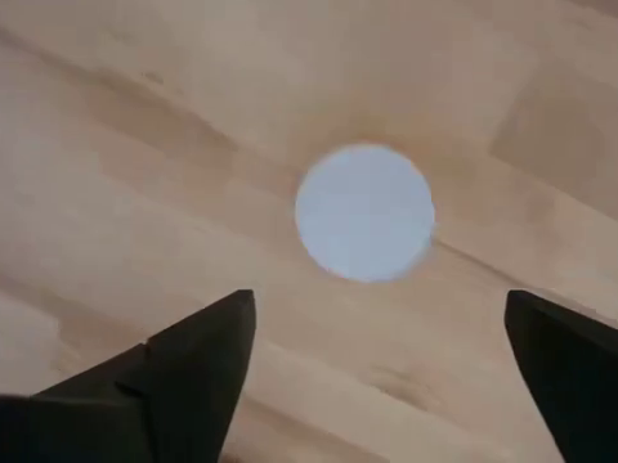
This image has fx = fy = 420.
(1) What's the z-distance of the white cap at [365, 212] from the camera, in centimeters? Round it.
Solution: 13 cm.
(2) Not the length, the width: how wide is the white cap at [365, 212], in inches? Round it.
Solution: 2 in.
